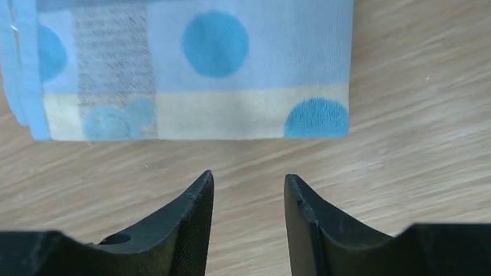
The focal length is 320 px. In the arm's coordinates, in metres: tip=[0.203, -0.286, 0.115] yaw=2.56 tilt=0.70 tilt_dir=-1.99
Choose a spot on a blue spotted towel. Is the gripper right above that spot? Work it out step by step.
Blue spotted towel: pixel (132, 41)
Spot straight below the gripper: (269, 143)
Gap right in the image ~ -0.095 m
Gap up in the image ~ 0.074 m
Image right, in the arm's axes = (cos(yaw), sin(yaw)) = (cos(2.56), sin(2.56)) = (-0.836, 0.549)
Image up, in the arm's axes = (-sin(yaw), cos(yaw)) = (-0.549, -0.836)
Move = gap right * image right + gap up * image up = -0.095 * (-0.836, 0.549) + 0.074 * (-0.549, -0.836) = (0.039, -0.114) m
Goal = tip + move = (0.203, -0.286) + (0.039, -0.114) = (0.242, -0.400) m
Distance to move = sqrt(0.039**2 + (-0.114)**2) = 0.120 m
Lined up (within 0.02 m)? 0.120 >= 0.02, so no
